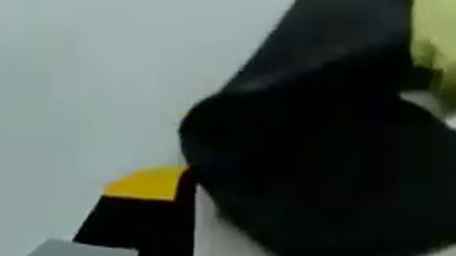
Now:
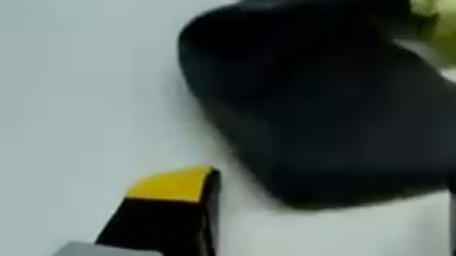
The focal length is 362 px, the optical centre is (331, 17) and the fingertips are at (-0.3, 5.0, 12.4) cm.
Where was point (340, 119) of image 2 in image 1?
[353, 194]
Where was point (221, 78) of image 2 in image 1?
[228, 167]
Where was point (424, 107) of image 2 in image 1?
[434, 165]
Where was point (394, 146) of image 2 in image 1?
[407, 212]
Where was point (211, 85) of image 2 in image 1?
[218, 175]
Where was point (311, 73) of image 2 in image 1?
[319, 150]
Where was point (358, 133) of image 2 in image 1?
[369, 200]
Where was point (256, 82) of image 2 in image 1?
[264, 165]
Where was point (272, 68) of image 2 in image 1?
[280, 150]
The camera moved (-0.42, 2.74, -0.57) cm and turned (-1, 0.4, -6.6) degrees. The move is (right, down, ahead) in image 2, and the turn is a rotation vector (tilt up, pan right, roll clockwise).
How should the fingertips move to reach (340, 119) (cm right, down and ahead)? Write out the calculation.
In image 1: (353, 194)
Lens distortion: too large to triangulate
Estimated depth: about 14.0 cm
Right of the camera: about 0.4 cm
Down from the camera: about 4.1 cm
Offset = (right, down, depth) - fingertips = (0.4, 4.1, 14.0) - (-0.3, 5.0, 12.4) = (0.7, -0.9, 1.6) cm
Between the fingers? no
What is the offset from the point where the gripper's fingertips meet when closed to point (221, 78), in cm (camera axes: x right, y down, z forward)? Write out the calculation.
In image 1: (228, 167)
Lens distortion: too large to triangulate
Estimated depth: about 14.5 cm
Right of the camera: about -4.6 cm
Down from the camera: about 2.6 cm
Offset = (right, down, depth) - fingertips = (-4.6, 2.6, 14.5) - (-0.3, 5.0, 12.4) = (-4.3, -2.4, 2.1) cm
Between the fingers? no
